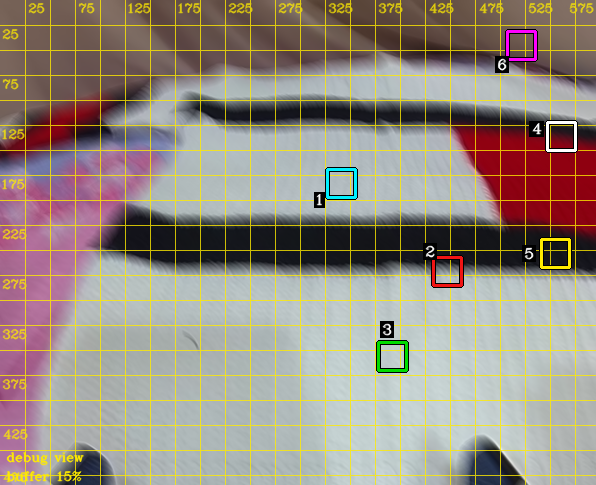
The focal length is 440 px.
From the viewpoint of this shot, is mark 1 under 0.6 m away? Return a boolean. True
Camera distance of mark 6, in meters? Approx. 0.497 m.
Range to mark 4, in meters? Approx. 0.327 m.
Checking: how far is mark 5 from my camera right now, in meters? Approx. 0.204 m.
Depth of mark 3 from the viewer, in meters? Approx. 0.162 m.
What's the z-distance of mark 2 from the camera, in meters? Approx. 0.198 m.
